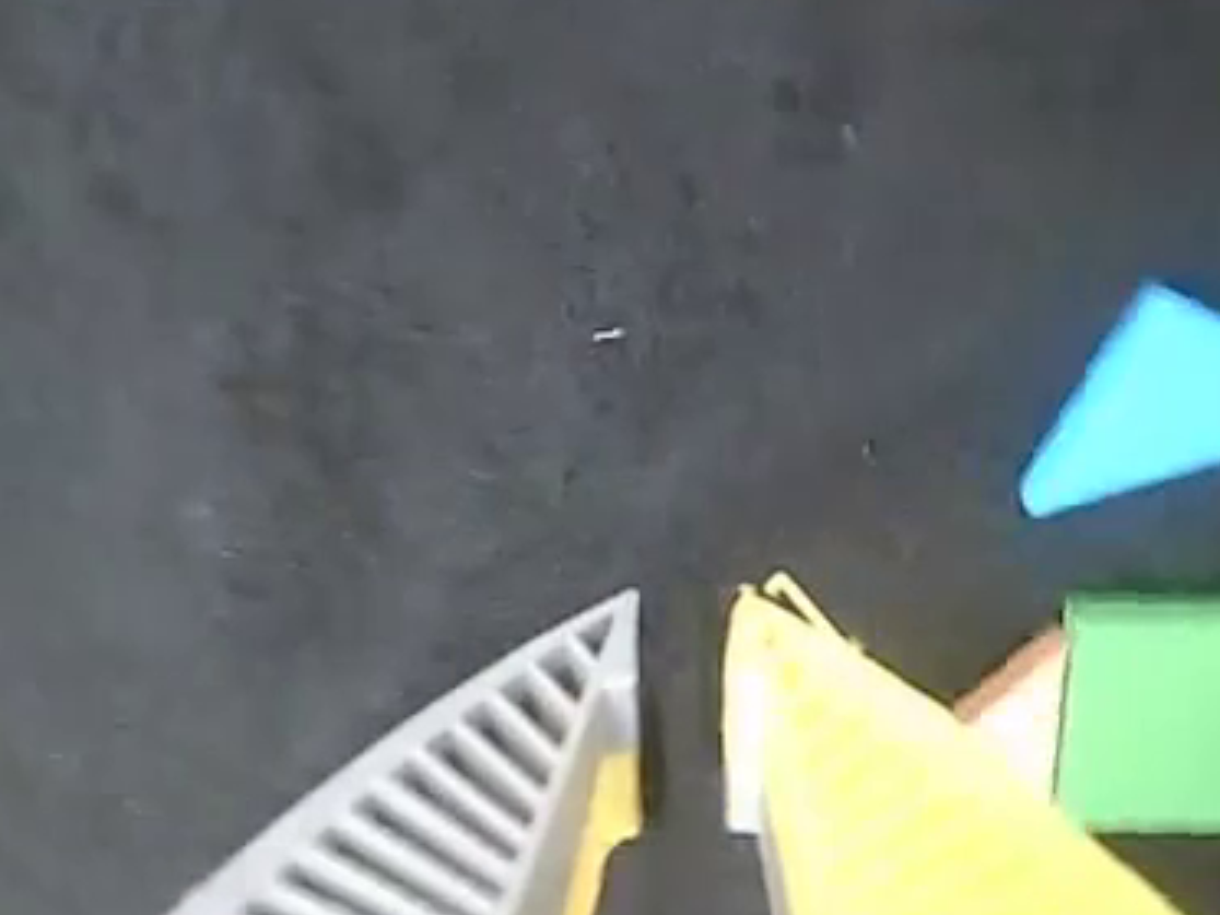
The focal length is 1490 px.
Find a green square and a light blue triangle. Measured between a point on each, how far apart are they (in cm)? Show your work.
Green square: at (1188, 710), depth: about 20.9 cm
Light blue triangle: at (1188, 405), depth: about 19.3 cm
Gap in the image plane: about 4.3 cm
Depth gap = 20.9 - 19.3 = 1.6 cm
Straight-line distance = sqrt(gap in the image plane^2 + depth gap^2) = sqrt(4.3^2 + 1.6^2) = 4.6 cm
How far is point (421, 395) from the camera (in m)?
0.198
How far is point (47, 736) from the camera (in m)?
0.220
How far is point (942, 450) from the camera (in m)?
0.202
